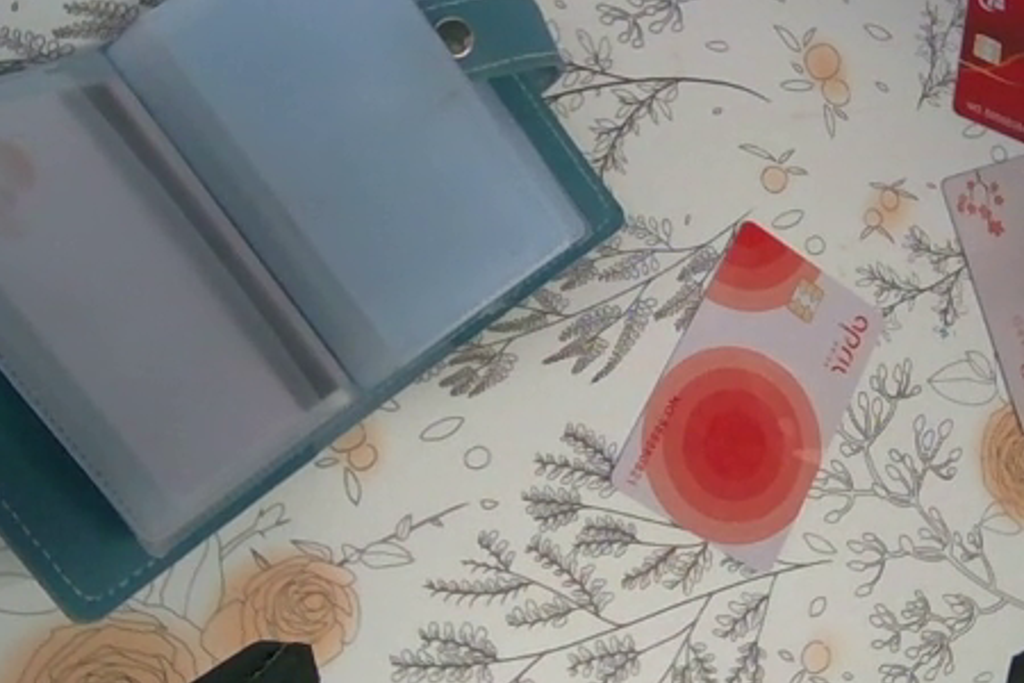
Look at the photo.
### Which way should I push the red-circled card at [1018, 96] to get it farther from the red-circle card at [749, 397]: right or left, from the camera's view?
Right

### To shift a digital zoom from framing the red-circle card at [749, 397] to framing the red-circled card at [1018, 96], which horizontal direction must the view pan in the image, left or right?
Right

